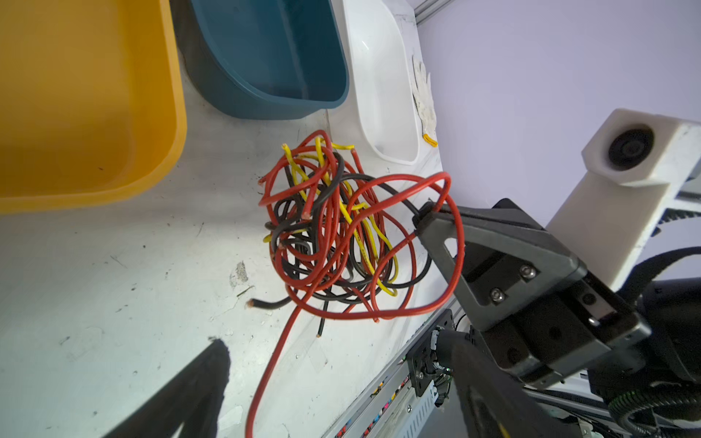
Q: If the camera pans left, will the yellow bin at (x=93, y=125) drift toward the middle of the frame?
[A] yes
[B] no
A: [A] yes
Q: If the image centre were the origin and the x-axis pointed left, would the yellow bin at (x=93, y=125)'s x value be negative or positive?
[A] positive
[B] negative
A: [A] positive
